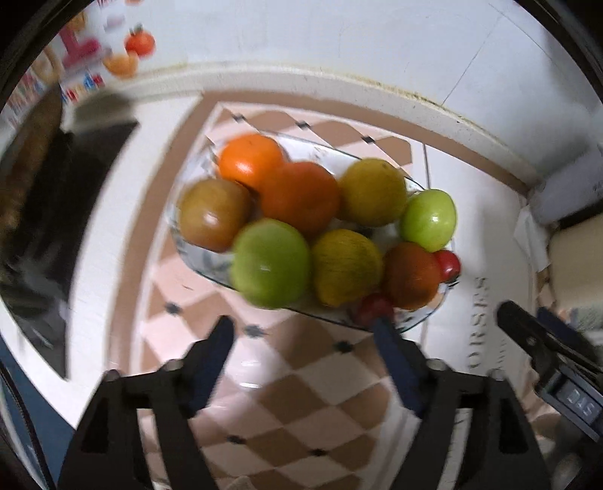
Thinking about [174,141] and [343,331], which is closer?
[343,331]

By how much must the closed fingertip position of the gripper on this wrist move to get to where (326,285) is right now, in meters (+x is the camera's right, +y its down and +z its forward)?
(0.017, -0.014, 0.030)

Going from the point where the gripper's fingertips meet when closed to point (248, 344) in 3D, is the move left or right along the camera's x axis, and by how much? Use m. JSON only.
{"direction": "left", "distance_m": 0.049}

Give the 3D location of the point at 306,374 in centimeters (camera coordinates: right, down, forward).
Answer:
(0.3, 10.9, 19.3)

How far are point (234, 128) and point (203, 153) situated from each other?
7.1 cm

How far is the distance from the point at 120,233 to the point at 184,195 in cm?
13.4

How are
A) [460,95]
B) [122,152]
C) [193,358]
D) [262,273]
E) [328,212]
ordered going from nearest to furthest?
1. [193,358]
2. [262,273]
3. [328,212]
4. [460,95]
5. [122,152]

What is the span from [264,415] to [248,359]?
0.06 metres

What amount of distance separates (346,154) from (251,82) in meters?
0.18

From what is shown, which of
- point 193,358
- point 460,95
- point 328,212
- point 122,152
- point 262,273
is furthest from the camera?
point 122,152

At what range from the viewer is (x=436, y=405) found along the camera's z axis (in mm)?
50

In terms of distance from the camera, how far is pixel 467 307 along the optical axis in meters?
0.22

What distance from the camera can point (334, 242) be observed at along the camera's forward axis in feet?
0.52

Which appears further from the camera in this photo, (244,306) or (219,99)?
(219,99)

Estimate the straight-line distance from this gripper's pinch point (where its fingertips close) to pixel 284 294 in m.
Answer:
0.02

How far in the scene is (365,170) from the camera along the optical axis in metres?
0.17

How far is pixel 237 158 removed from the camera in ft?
0.57

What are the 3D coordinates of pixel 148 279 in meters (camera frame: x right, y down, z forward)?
(-0.161, 0.025, 0.201)

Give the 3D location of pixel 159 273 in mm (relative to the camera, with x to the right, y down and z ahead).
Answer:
(-147, 18, 203)

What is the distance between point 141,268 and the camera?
203mm

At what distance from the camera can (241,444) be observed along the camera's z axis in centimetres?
16.9

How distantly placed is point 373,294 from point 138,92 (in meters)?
0.46

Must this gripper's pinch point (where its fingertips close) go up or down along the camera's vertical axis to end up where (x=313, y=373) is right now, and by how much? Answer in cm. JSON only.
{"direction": "down", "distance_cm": 7.4}

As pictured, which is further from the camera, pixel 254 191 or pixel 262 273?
pixel 254 191

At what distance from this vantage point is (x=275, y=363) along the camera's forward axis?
193mm

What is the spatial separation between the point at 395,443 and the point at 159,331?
0.28m

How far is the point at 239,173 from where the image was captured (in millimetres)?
176
